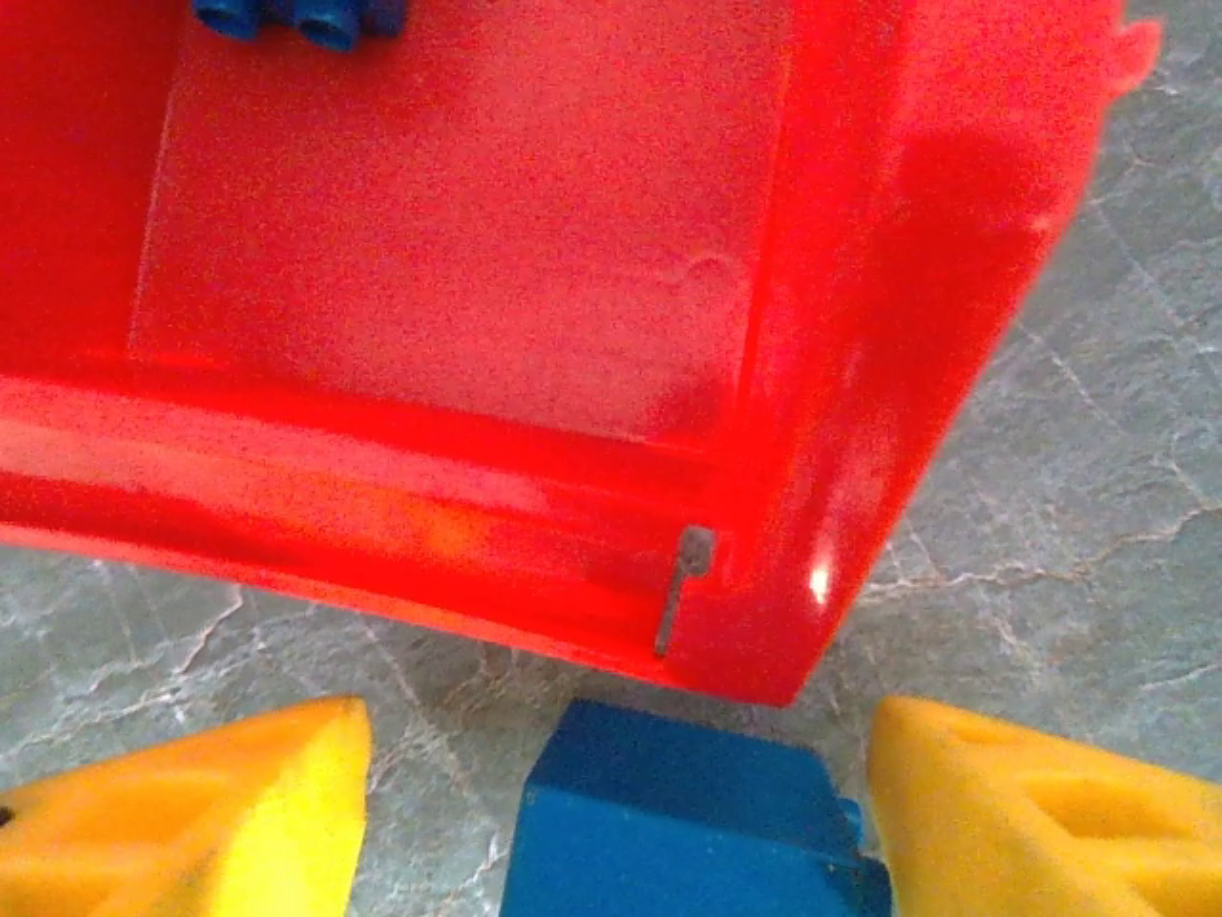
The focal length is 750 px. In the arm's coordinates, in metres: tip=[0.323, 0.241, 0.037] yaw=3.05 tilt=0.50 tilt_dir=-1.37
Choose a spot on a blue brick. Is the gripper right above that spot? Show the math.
Blue brick: pixel (688, 822)
Where the gripper would land: (634, 704)
Error right in the image ~ 0.009 m
Error up in the image ~ -0.007 m
Image right, in the arm's axes = (cos(yaw), sin(yaw)) = (cos(3.05), sin(3.05)) = (-0.996, 0.091)
Image up, in the arm's axes = (-sin(yaw), cos(yaw)) = (-0.091, -0.996)
Move = error right * image right + error up * image up = 0.009 * (-0.996, 0.091) + (-0.007) * (-0.091, -0.996) = (-0.008, 0.008) m
Goal = tip + move = (0.323, 0.241) + (-0.008, 0.008) = (0.315, 0.249) m
Length of the move = sqrt((-0.008)**2 + 0.008**2) = 0.011 m
Lined up (within 0.02 m)? 0.011 < 0.02, so yes
